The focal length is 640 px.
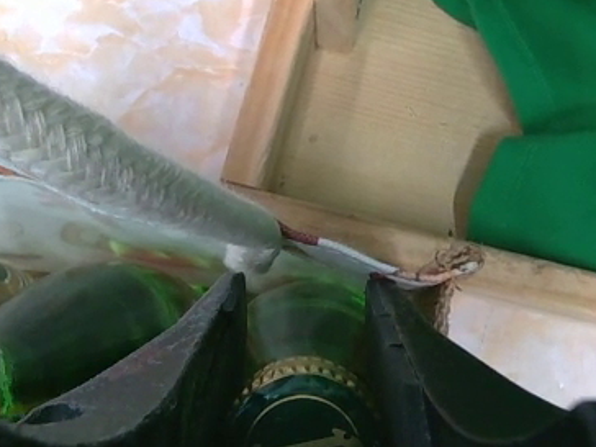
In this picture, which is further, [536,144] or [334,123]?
[334,123]

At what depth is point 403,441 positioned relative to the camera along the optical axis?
6.6cm

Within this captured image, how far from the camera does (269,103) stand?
24.6 cm

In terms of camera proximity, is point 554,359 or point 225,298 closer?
point 225,298

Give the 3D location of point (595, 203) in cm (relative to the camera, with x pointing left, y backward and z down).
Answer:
(-11.9, -25.0, -0.8)

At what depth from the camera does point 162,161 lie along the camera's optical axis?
0.087 m

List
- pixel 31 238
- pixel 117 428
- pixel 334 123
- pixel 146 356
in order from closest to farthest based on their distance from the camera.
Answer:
pixel 117 428 → pixel 146 356 → pixel 31 238 → pixel 334 123

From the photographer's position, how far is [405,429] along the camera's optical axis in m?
0.064

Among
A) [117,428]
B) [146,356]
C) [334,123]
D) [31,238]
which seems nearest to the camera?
[117,428]

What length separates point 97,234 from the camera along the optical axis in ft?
0.744

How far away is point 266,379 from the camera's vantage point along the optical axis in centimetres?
10.6

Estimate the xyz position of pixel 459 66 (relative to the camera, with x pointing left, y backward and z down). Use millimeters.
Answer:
(-76, -294, -74)

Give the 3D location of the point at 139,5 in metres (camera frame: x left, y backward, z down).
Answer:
(0.077, -0.310, -0.106)

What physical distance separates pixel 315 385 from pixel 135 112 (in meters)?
0.229

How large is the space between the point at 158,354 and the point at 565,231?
0.652ft

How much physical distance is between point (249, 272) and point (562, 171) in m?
0.159

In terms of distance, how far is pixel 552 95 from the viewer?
26.9cm

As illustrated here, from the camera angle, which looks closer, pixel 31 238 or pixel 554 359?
pixel 31 238

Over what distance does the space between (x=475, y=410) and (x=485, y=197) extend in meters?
0.207

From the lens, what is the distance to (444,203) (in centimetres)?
28.7

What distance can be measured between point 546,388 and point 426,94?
0.468 feet

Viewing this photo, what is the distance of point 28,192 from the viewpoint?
0.187 meters

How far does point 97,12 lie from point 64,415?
276 mm
